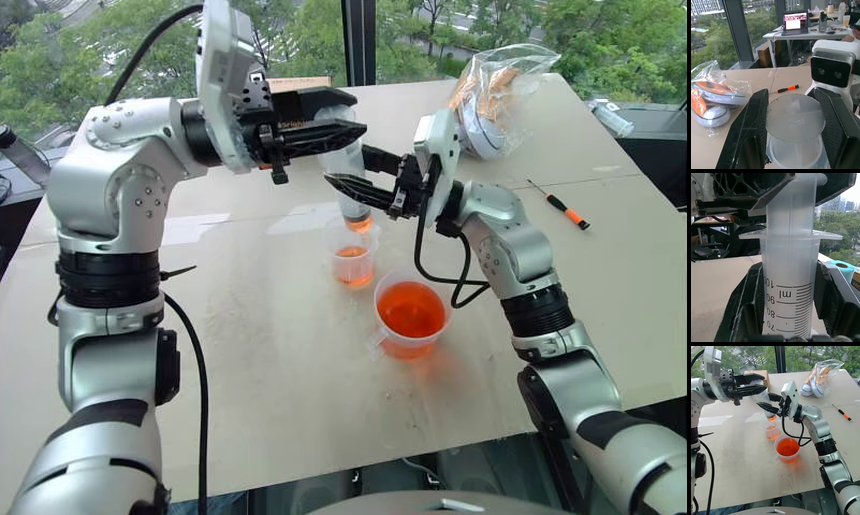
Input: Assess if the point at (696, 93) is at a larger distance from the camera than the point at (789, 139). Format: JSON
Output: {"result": true}
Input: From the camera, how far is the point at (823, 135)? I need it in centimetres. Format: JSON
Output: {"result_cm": 9.0}
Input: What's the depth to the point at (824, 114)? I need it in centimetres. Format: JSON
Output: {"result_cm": 8.8}
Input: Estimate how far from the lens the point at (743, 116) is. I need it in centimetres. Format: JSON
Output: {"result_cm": 7.1}
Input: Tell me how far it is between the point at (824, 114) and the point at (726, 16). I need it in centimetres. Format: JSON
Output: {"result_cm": 148.5}
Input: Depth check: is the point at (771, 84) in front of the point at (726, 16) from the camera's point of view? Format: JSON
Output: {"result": true}
